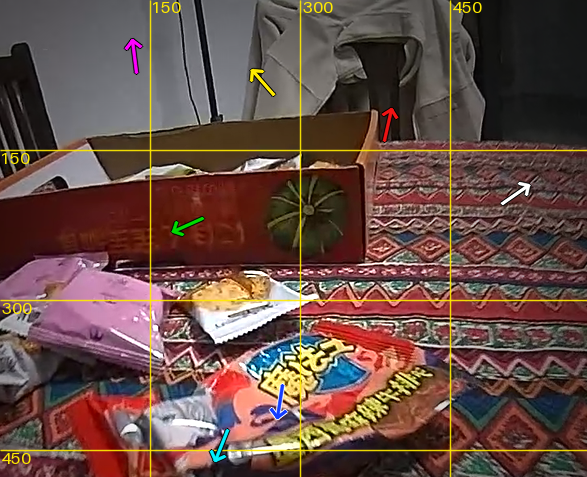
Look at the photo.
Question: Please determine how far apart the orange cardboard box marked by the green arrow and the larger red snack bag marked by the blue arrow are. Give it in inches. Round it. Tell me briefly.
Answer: My estimate is 9 in.

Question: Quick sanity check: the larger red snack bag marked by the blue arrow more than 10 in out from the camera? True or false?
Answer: False.

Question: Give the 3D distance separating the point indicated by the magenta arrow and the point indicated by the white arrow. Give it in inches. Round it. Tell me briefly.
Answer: About 66 in, straight-line.

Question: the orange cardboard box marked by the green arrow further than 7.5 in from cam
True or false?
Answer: True.

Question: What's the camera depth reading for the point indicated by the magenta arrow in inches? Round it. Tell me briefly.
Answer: It's 76 in away.

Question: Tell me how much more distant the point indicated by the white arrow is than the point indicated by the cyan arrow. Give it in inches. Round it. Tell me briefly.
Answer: About 15 in further away.

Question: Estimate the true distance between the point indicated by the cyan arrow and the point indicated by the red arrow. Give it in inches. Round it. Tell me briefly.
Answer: Around 50 in, point to point.

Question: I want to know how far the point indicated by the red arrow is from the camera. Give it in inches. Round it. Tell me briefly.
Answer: 54 in or so.

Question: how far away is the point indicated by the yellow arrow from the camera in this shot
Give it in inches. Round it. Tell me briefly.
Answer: Maybe 56 in.

